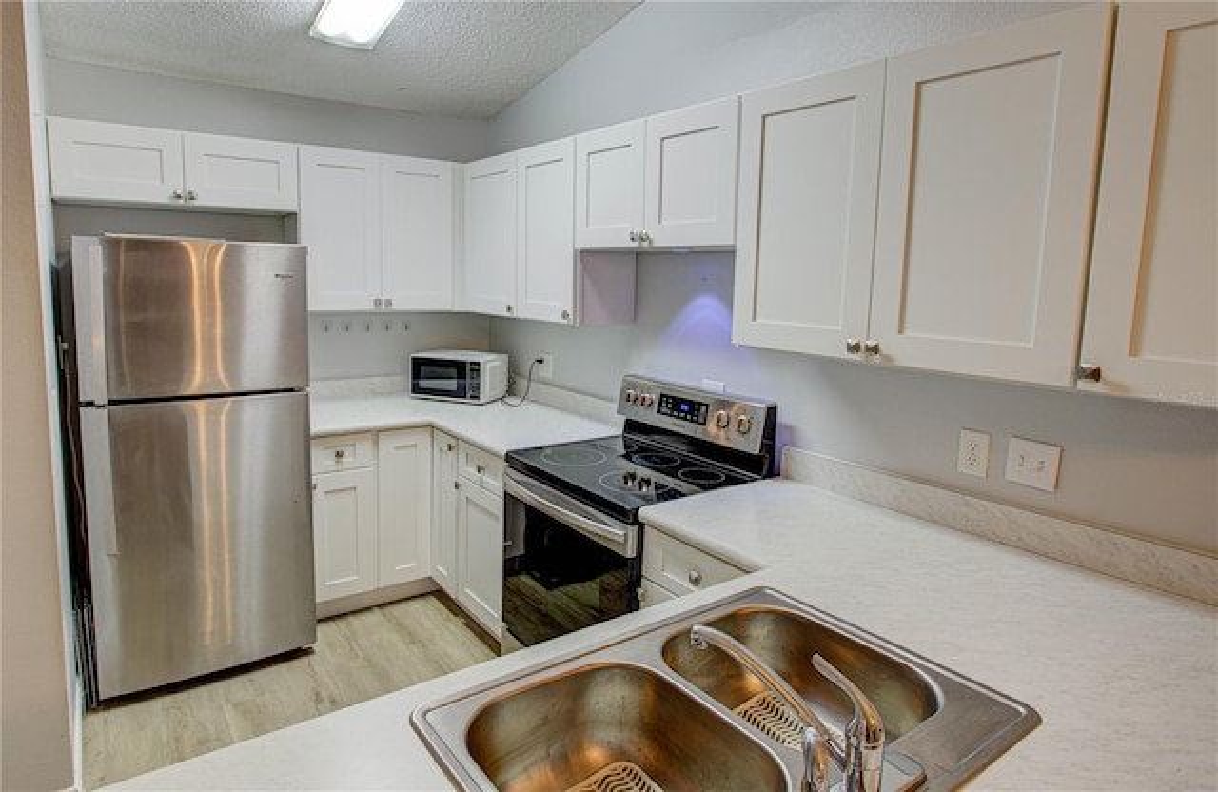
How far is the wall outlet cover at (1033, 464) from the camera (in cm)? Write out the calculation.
Edges: (1006, 459), (1060, 470)
Real span ~ 13.6 cm
Span in the image = sqrt((1060 - 1006)**2 + (470 - 459)**2) = 55 px
Focal length ~ 720 px
Distance from the camera = focal length * real span / span in the image = 720 * 13.6 / 55 = 178.0 cm
